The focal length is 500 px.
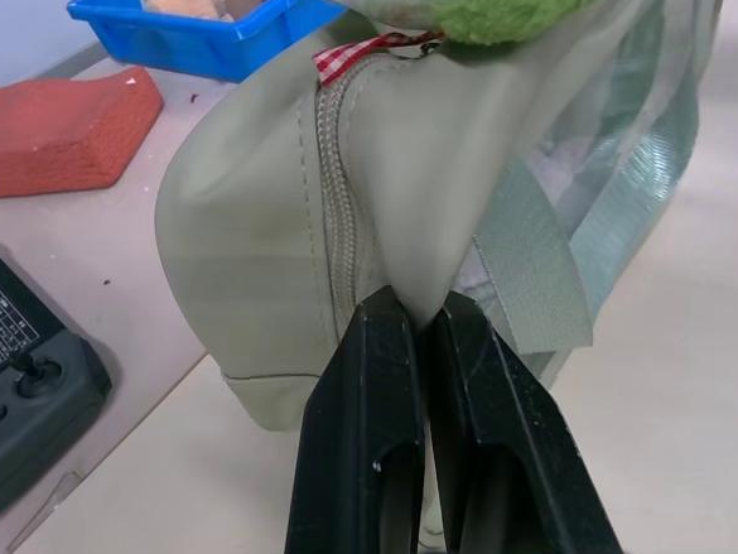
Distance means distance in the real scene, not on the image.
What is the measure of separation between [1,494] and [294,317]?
0.19 m

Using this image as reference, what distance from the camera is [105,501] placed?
0.719ft

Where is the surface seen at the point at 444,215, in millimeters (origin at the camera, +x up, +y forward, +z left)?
(10, 82, -13)

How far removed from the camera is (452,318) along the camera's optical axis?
0.254 feet

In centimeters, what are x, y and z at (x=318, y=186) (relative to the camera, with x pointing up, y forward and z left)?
(1.8, 10.1, 1.0)

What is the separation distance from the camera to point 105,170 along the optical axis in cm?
37.2

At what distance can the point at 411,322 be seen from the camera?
0.276ft

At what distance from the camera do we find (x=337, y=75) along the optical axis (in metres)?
0.10

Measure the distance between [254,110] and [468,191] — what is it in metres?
0.05

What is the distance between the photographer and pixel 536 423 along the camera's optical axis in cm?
6.2

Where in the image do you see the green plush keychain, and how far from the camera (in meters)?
(522, 4), 0.072 meters

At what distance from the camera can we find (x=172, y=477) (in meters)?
0.22

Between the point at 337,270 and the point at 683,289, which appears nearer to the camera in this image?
the point at 337,270

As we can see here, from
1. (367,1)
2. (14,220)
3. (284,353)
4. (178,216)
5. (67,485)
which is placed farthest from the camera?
(14,220)

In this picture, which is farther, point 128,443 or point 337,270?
point 128,443

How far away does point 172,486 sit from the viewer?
0.22 metres

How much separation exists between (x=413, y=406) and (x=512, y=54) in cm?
5.9

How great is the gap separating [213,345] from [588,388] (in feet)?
0.53
